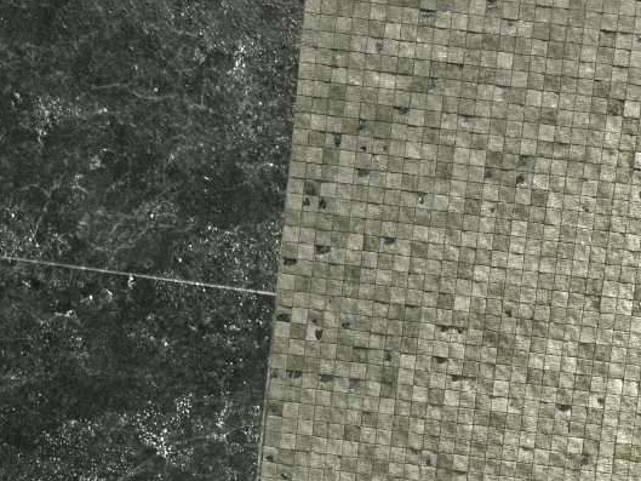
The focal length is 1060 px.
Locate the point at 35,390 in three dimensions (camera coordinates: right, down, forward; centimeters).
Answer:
(-36, 20, 149)

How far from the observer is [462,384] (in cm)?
134

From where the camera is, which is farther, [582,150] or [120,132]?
[120,132]

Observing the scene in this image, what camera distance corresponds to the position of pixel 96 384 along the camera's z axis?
1.47 m

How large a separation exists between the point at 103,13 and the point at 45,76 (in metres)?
0.11

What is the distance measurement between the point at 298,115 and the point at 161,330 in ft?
1.08

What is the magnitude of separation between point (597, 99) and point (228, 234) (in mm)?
498

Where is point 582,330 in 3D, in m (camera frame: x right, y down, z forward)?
(0.32, 0.11, 1.30)

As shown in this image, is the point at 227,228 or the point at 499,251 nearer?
the point at 499,251

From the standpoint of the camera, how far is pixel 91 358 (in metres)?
1.47

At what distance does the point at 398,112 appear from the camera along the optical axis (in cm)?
135

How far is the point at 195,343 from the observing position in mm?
1431

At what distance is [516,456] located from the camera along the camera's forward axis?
1.32 m

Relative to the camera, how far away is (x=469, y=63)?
1.32 metres

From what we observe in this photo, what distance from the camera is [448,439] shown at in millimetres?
1346

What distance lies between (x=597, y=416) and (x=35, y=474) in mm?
738

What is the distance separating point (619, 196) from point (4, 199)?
30.9 inches

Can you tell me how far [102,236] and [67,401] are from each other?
0.22 m

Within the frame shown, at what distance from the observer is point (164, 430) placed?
145cm

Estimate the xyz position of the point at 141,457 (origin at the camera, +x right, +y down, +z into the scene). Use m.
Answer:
(-0.23, 0.28, 1.46)

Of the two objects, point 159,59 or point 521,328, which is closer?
point 521,328
